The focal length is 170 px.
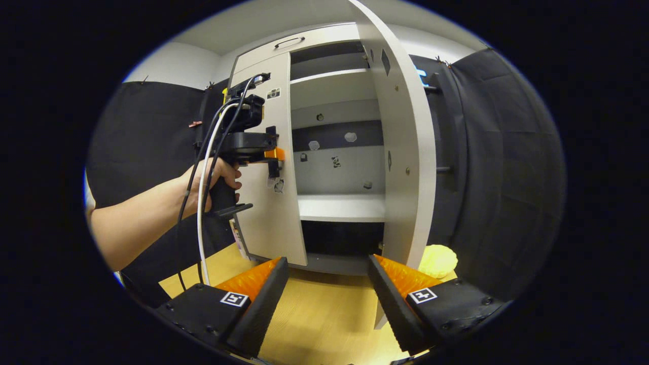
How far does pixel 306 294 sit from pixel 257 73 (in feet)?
2.725

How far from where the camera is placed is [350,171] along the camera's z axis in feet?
2.025

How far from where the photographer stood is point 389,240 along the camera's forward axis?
259 mm

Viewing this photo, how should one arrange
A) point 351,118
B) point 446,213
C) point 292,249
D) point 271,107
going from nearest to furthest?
point 271,107 < point 292,249 < point 351,118 < point 446,213

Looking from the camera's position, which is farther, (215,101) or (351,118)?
(215,101)

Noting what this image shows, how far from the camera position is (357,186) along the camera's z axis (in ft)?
2.040

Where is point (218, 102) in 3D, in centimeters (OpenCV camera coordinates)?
(-90.8, -80.5, 97.2)

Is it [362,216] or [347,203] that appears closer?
[362,216]

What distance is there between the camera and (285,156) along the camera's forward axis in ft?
1.285

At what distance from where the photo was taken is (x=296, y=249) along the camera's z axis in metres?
0.460

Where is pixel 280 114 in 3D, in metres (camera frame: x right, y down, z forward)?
(-0.118, -0.213, 0.373)

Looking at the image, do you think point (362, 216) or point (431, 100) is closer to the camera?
point (362, 216)

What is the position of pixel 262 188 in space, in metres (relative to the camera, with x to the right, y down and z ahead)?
(-0.177, 0.006, 0.435)

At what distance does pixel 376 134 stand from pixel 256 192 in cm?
47.5

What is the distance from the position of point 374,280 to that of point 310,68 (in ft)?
2.508

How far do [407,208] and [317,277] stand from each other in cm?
52.7

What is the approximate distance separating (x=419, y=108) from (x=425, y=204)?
8.5cm

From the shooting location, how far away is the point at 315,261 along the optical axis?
1.578 feet

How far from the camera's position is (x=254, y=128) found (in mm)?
402

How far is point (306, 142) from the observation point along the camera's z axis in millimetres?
643

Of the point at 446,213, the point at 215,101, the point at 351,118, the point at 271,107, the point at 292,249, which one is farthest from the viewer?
the point at 215,101

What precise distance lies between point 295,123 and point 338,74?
33.3cm

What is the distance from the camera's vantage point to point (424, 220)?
4.39 inches
